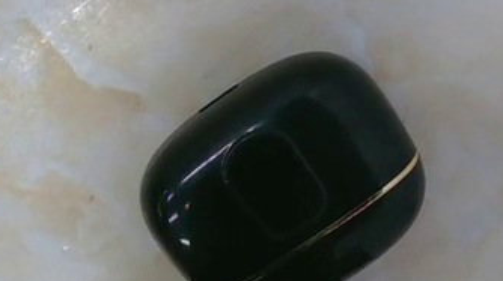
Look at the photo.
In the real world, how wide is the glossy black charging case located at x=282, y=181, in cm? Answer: 5.1 cm
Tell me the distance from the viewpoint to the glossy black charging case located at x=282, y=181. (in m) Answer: 0.122 m
